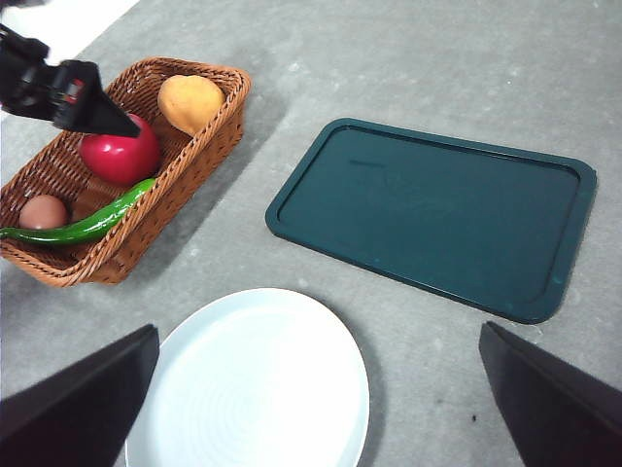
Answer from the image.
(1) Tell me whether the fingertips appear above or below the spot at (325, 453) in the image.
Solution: above
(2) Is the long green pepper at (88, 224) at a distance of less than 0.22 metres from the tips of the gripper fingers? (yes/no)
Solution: no
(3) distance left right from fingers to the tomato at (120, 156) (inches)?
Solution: 8.3 inches to the left
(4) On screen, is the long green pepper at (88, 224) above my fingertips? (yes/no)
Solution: yes
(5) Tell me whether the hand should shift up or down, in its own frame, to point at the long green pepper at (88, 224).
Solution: down
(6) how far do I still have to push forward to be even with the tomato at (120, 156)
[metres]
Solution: 0.359 metres
